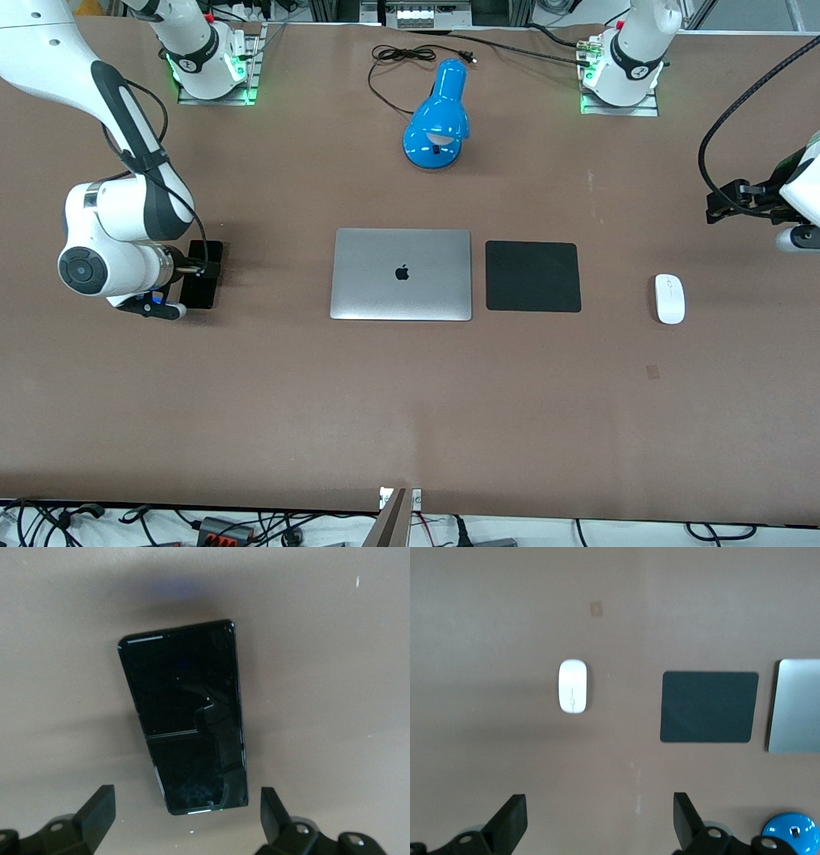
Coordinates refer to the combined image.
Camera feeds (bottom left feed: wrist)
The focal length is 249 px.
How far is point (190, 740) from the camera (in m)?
0.177
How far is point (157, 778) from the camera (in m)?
0.194
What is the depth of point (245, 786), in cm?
20.2
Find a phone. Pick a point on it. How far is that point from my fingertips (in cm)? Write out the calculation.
Where the fingertips would meet: at (190, 792), depth ≈ 16.4 cm
Phone: at (184, 715), depth ≈ 16.7 cm
Forward = object depth - fingertip depth = 16.7 - 16.4 = 0.3 cm
Right of the fingertips ≈ -0.4 cm
Down from the fingertips ≈ -5.1 cm
Distance = sqrt(forward^2 + right^2 + down^2) = sqrt(0.3^2 + (-0.4)^2 + (-5.1)^2) = 5.1 cm
